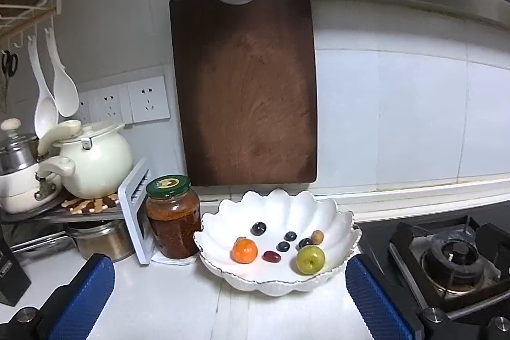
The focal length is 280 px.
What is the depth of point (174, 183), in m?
0.50
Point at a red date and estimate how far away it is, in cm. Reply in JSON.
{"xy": [271, 257], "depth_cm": 47.8}
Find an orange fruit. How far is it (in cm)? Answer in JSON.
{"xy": [244, 250], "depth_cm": 47.8}
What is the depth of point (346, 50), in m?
0.49
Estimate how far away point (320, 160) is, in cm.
58.6
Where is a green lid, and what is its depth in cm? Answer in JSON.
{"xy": [168, 186], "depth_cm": 49.3}
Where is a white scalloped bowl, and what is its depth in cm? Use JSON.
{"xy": [333, 225], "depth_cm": 51.7}
